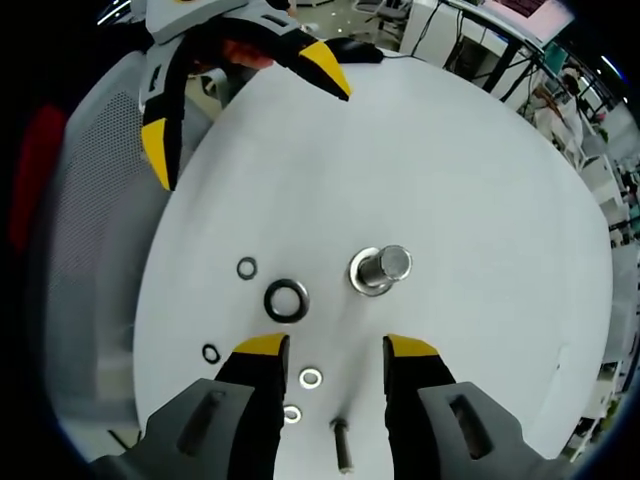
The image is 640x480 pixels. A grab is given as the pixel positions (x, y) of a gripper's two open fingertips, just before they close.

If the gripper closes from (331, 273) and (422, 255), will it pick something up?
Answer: Yes

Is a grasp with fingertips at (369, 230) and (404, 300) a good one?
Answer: Yes

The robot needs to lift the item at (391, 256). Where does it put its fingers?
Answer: [[351, 244], [404, 296]]

